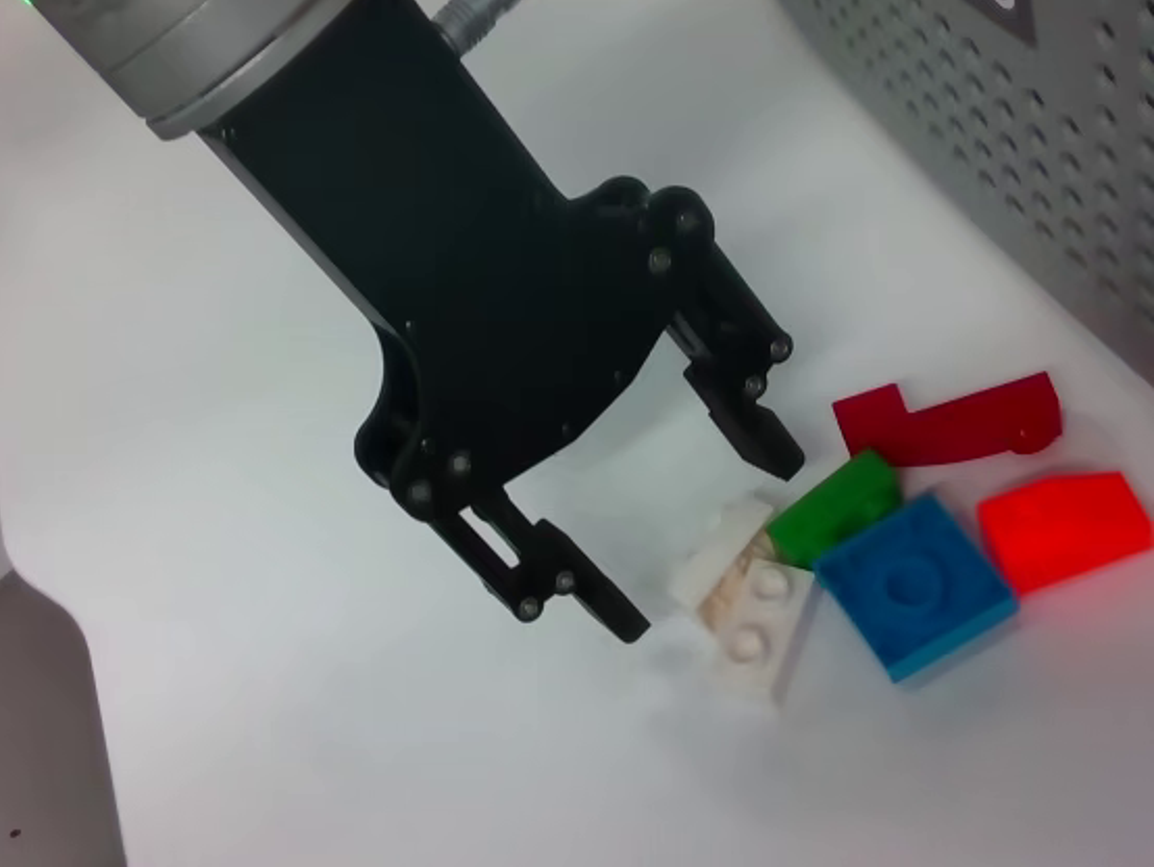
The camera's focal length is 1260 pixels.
**Estimate, in the real 3D scene, the distance from the cyan block at (919,592) to the green block at (859,492). Give it in cm. Number only.**
2.8

**How long would the green block at (859,492) be if I held it up to a ruler? Give it in cm. Number only.**
3.2

**How wide is the cyan block at (919,592) where the fingers would close on it? Give it in cm. Number only.**
3.0

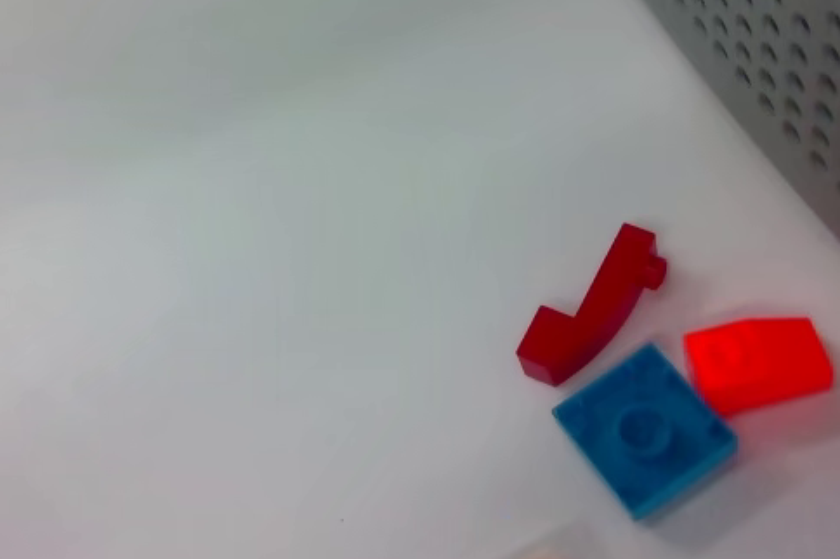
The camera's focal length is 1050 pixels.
**How wide is the blue block at (641,426) where the fingers would close on it? Give it in cm. Number only.**
3.0

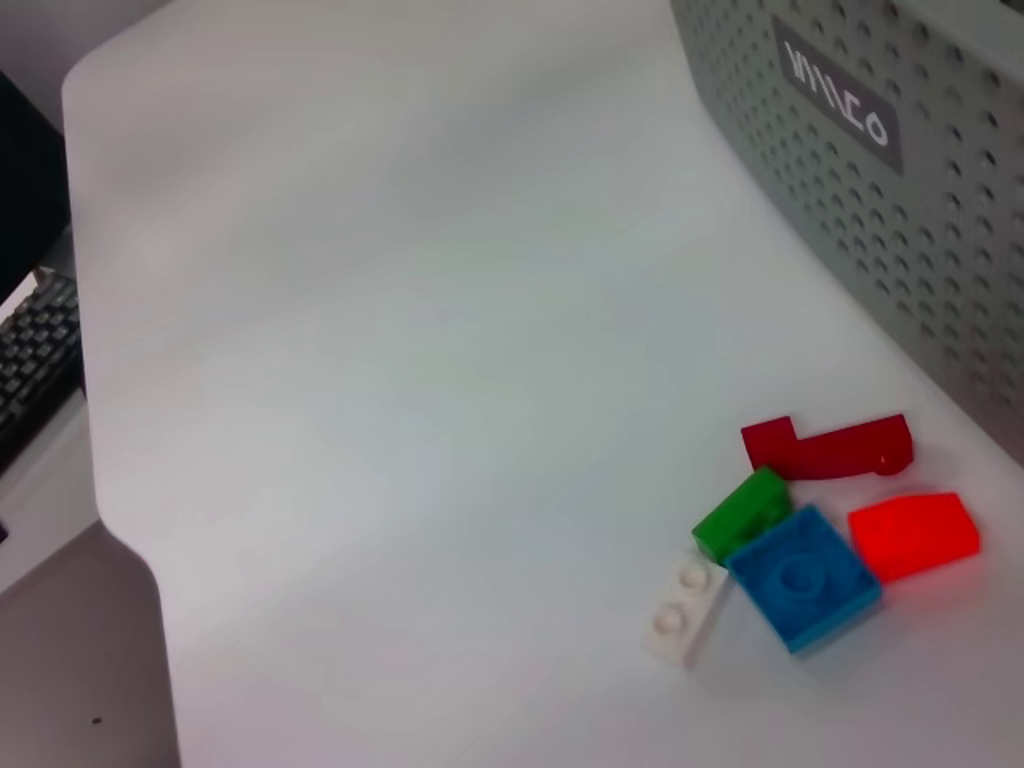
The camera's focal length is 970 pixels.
**How wide is the white block at (688,608) where the fingers would close on it? Give it in cm. Number only.**
1.6

